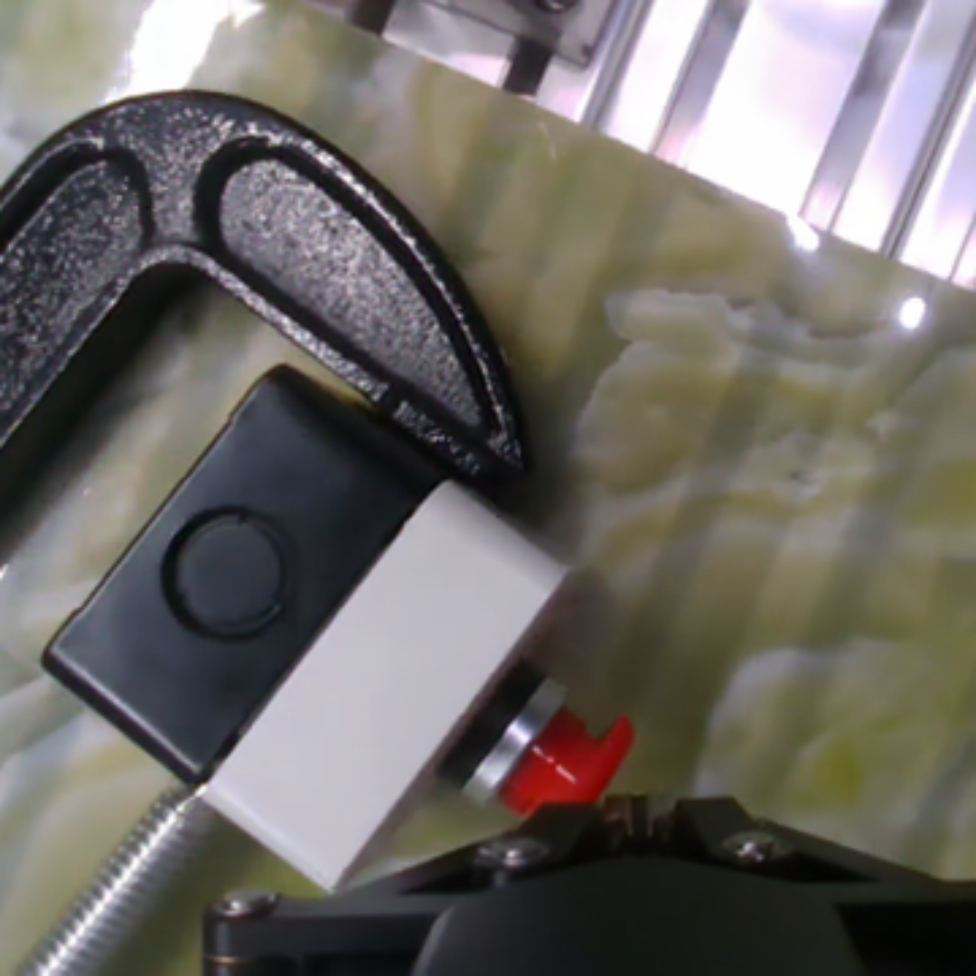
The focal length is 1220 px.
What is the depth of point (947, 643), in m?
0.294
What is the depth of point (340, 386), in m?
0.285
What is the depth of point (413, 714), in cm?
22.1
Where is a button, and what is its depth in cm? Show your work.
Location: (229, 554)
Edge pixels: (226, 513), (226, 635)
Apparent size = 635 − 513 = 122 px
True size ≈ 2.2 cm
Distance = focal length × true size / apparent size = 1220 × 2.2 / 122 = 22.0 cm
